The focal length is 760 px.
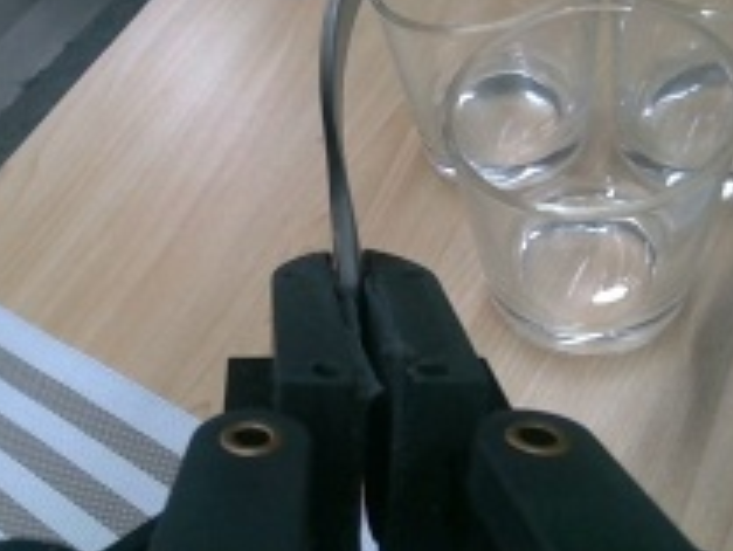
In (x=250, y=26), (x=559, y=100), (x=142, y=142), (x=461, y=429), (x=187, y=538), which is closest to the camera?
(x=187, y=538)

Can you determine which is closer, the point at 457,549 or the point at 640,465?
the point at 457,549

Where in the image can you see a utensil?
[334,117]

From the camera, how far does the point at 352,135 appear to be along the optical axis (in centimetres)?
33.1

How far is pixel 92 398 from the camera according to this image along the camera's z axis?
11.25 inches

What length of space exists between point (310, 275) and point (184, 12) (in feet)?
1.136

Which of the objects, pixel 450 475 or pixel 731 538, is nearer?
pixel 450 475

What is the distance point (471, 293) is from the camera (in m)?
0.277

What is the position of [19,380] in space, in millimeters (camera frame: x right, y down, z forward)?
(-143, 43, 297)

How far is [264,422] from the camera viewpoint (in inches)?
2.88

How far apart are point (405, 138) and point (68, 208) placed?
161mm

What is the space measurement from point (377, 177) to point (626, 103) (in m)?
0.099

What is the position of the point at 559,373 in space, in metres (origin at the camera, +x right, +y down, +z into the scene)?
(0.061, 0.032, 0.254)

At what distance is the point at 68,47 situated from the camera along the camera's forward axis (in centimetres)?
145.9

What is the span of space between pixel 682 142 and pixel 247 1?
24.5 cm

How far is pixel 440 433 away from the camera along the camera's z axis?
0.261ft

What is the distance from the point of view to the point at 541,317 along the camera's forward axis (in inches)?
9.37

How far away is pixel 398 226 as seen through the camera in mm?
300
